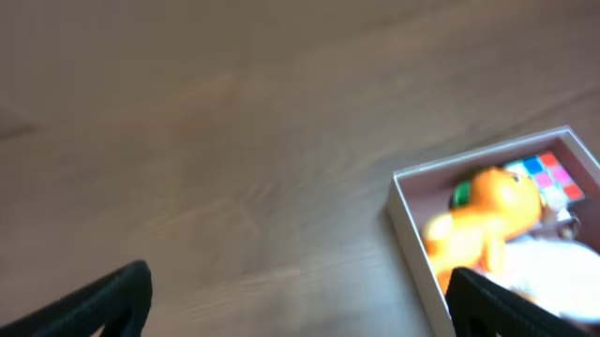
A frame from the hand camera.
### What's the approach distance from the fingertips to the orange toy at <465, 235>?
167 millimetres

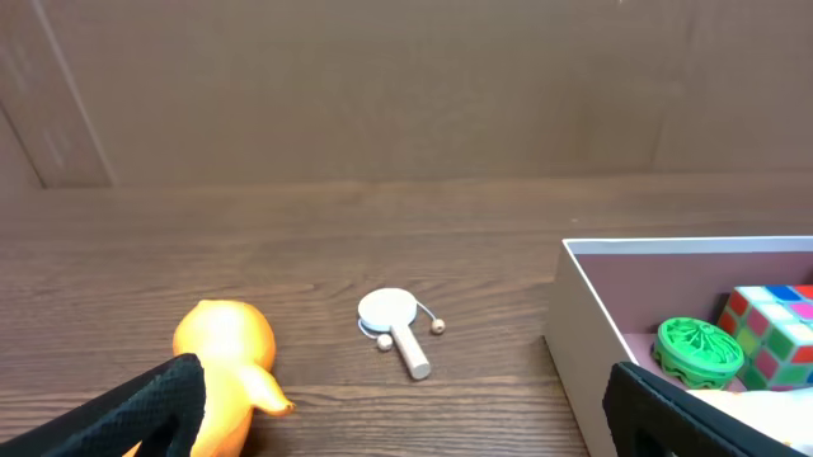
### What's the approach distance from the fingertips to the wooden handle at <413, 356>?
158 millimetres

